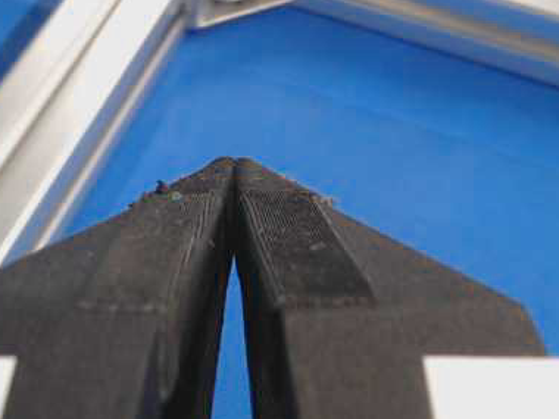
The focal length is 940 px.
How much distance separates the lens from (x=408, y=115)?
0.296m

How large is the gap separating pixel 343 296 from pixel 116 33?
0.196m

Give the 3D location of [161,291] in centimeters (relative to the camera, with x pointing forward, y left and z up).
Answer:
(8.5, 1.1, -0.7)

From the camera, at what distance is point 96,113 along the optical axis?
24.4cm

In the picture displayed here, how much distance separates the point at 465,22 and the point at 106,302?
24.4 cm

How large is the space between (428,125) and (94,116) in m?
0.108

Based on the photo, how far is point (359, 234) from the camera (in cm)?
10.6

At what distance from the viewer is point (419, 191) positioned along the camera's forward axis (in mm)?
279

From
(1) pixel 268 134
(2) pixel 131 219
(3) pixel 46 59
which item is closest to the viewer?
(2) pixel 131 219

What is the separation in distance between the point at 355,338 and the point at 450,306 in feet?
0.033

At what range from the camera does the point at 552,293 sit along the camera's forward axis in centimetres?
26.5

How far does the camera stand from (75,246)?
9.9 cm

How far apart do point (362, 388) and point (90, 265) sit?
3.4 centimetres

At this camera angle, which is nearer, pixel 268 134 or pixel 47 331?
pixel 47 331

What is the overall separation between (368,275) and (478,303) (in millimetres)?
12

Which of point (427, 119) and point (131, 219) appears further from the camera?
point (427, 119)

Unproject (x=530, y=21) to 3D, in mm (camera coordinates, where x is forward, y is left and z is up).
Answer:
(293, -78, 59)

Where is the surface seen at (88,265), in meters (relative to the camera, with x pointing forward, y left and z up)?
(0.092, 0.019, -0.006)

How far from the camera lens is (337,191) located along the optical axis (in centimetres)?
27.5

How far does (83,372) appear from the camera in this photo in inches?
2.78

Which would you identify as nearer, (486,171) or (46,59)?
(46,59)

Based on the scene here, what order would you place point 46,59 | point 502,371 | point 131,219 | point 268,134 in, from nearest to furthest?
point 502,371 → point 131,219 → point 46,59 → point 268,134

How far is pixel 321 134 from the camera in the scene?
0.287 meters
